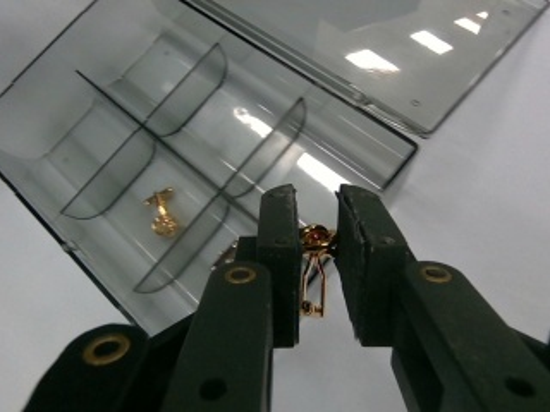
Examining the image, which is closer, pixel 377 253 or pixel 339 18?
pixel 377 253

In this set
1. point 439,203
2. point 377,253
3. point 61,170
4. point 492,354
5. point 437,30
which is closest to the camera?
point 492,354

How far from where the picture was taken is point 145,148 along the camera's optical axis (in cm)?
20.6

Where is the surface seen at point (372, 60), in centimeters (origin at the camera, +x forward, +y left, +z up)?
(20.2, -5.4, 8.0)

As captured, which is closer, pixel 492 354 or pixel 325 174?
pixel 492 354

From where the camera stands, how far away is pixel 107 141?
0.225 metres

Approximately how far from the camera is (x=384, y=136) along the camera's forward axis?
0.619 feet

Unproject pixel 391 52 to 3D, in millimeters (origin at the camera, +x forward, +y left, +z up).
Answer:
(201, -64, 84)

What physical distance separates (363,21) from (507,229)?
137mm

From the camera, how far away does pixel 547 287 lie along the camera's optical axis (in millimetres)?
153

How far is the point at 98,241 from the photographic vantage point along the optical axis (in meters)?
0.208

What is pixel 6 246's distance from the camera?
0.734 ft

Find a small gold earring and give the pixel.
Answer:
[315, 258]

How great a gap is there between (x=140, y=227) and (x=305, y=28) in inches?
5.81

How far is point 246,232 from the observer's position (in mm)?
189

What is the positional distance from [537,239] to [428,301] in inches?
5.31

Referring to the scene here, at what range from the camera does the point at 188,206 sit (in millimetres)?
201

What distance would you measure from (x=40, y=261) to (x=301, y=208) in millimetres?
151
